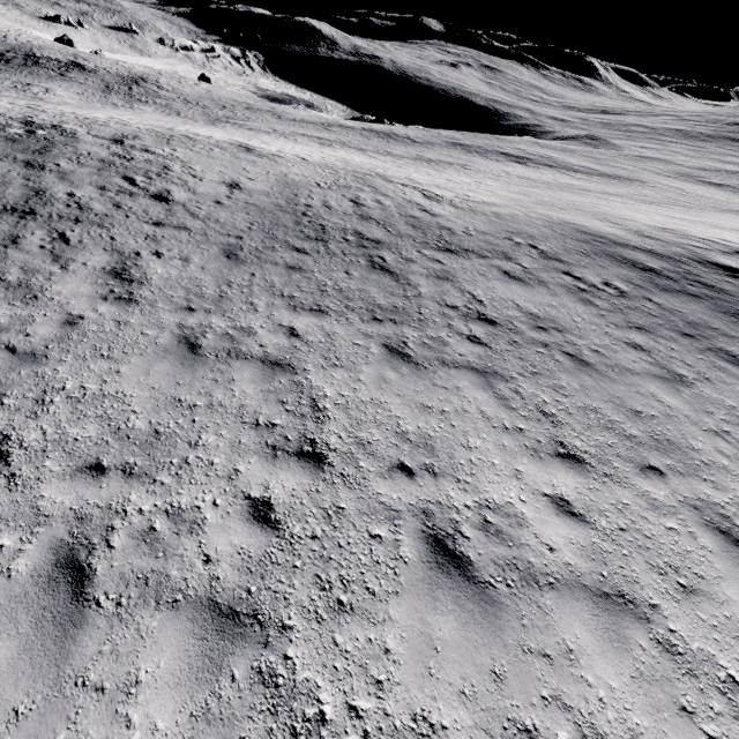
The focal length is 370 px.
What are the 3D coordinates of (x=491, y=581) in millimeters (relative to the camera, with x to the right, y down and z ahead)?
(1400, 2435, 4246)

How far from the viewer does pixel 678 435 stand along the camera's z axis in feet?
21.8

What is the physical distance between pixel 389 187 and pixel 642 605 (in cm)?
1826

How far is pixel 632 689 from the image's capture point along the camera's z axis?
3.57 meters

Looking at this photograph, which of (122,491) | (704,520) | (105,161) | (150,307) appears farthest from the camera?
(105,161)

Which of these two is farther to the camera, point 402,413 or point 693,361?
point 693,361

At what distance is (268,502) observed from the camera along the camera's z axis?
4.73 metres

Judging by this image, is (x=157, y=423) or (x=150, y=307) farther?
(x=150, y=307)

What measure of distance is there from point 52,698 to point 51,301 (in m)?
7.27

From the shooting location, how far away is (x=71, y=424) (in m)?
5.32

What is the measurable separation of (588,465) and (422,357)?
136 inches

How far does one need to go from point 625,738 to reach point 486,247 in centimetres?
1232

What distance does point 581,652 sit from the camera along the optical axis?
3.77 metres

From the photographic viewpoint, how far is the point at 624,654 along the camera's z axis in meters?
3.80

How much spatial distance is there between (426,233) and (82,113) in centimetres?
2636

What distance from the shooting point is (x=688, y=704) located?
3.52m

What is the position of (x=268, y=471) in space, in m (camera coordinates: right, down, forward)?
(-1.39, 1.41, 5.10)

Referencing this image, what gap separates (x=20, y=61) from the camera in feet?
168

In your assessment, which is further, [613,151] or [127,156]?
[613,151]

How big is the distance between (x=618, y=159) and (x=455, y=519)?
70.4 metres

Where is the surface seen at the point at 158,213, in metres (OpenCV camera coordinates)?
(-6.63, -4.93, 11.63)

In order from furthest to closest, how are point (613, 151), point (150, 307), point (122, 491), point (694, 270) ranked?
1. point (613, 151)
2. point (694, 270)
3. point (150, 307)
4. point (122, 491)

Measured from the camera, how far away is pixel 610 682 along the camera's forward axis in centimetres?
359
